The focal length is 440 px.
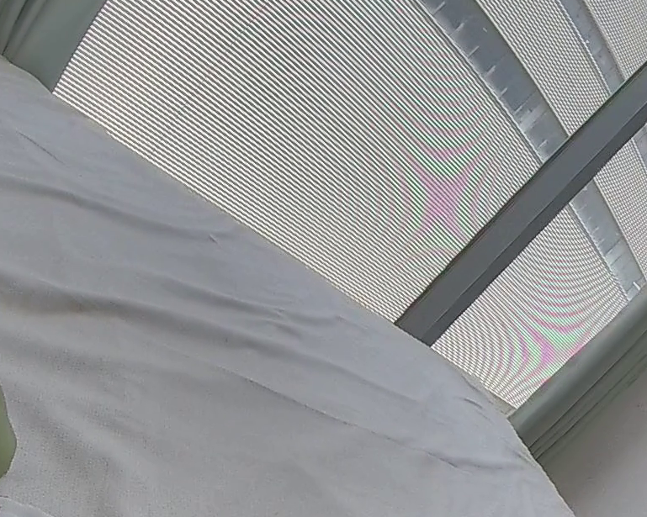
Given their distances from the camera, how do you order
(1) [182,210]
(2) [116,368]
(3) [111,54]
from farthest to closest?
(3) [111,54]
(1) [182,210]
(2) [116,368]

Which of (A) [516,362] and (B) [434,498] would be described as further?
(A) [516,362]

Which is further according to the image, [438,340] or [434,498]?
[438,340]

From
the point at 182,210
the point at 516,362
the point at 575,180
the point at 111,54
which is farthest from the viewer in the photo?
the point at 516,362

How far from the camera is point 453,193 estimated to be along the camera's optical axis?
57.51 inches

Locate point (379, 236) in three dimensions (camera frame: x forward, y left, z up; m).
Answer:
(1.465, -0.185, 0.076)

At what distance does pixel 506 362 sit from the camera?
1690mm

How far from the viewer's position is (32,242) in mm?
495

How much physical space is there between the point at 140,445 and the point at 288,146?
102.8 cm

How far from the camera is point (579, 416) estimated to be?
174.2cm

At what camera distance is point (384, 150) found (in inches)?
52.84

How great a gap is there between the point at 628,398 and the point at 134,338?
2166mm

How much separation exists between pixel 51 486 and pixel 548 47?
1.63m

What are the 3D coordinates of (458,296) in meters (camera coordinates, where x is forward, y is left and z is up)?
(1.490, -0.471, -0.124)

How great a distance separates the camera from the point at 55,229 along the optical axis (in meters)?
0.55

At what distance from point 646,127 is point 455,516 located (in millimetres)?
1581

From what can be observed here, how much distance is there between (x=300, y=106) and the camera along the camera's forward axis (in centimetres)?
123.1

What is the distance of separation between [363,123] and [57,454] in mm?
1174

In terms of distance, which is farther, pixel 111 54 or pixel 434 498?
pixel 111 54

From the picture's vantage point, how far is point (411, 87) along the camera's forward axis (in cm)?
127.1

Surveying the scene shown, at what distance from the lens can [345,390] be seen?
0.74 m

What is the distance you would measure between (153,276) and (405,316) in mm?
1137

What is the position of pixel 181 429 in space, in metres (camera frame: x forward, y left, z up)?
(0.414, 0.148, -0.164)
